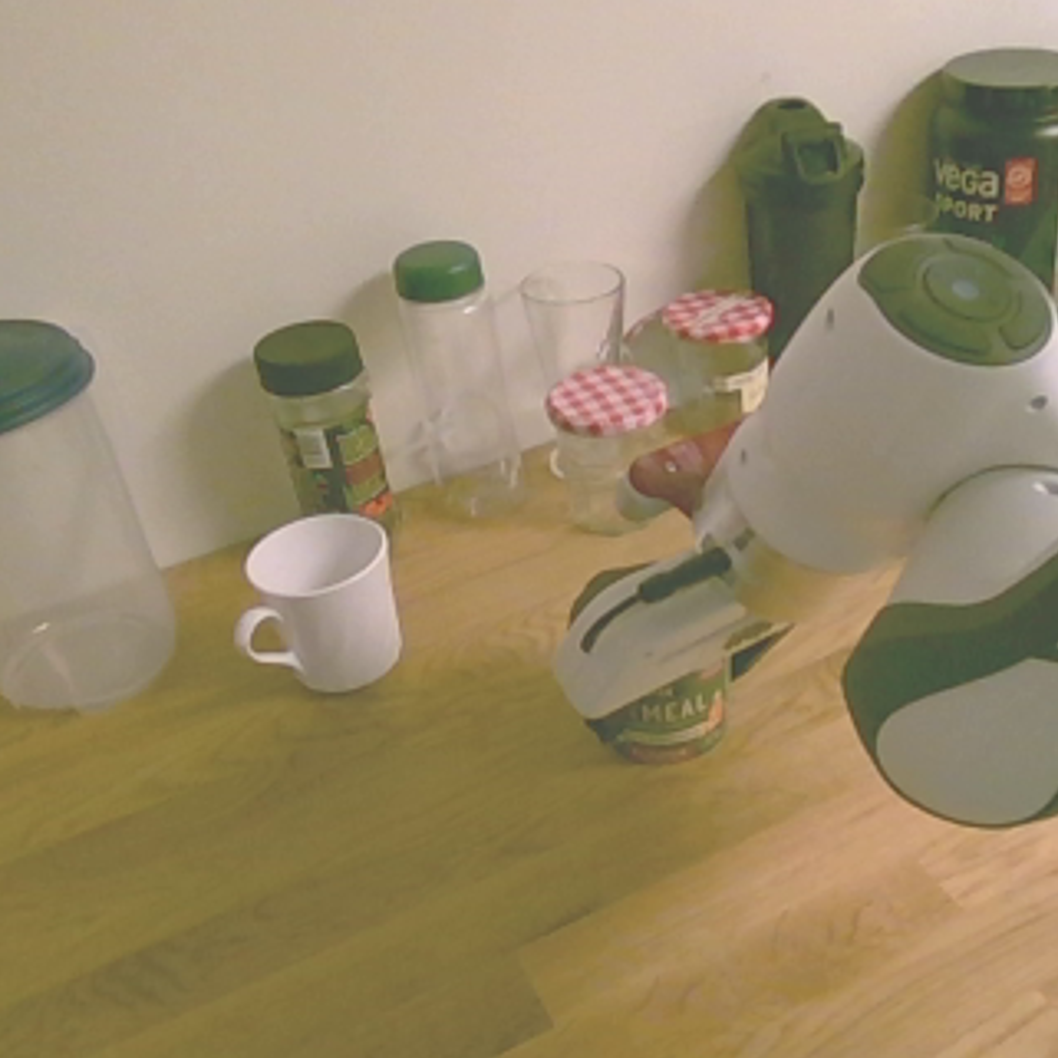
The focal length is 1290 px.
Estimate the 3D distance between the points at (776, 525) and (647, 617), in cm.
7.1
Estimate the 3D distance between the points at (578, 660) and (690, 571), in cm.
7.2
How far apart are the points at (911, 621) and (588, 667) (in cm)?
19.3
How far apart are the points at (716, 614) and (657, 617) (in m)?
0.03
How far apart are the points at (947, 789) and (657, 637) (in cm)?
15.9
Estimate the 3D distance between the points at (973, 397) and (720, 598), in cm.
16.6
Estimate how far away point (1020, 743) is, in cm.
42.3
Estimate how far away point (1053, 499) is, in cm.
47.0
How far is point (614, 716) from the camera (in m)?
0.68
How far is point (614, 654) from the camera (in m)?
0.56
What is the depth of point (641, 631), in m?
0.56
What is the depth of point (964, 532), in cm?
46.7
